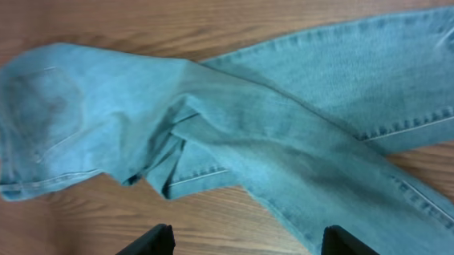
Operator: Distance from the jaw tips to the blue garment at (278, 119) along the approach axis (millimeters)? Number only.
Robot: 230
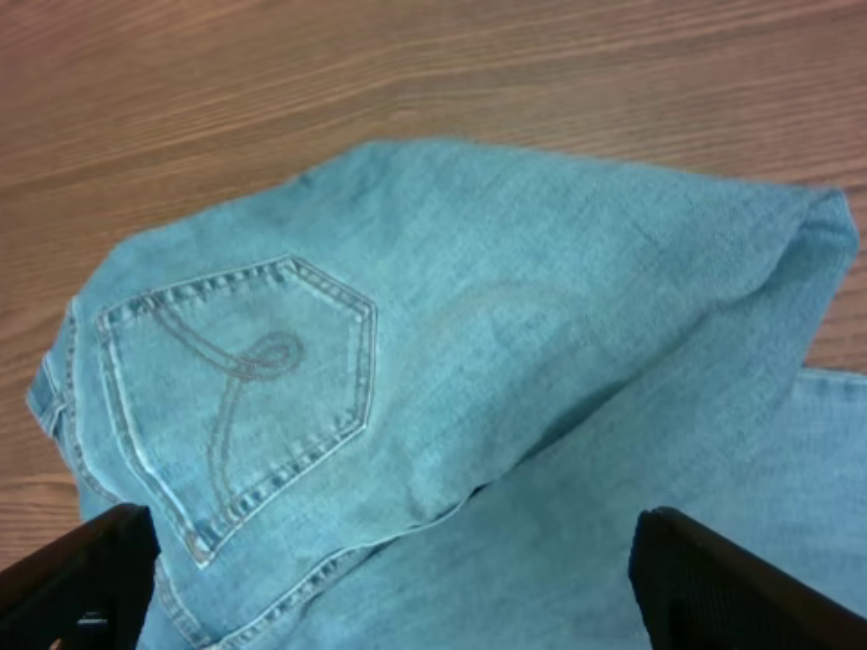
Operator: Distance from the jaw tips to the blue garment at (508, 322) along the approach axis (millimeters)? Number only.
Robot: 163
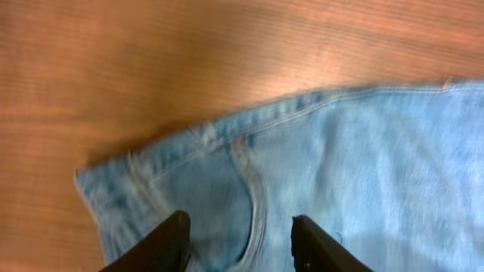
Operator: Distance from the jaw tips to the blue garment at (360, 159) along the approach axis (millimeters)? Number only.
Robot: 80
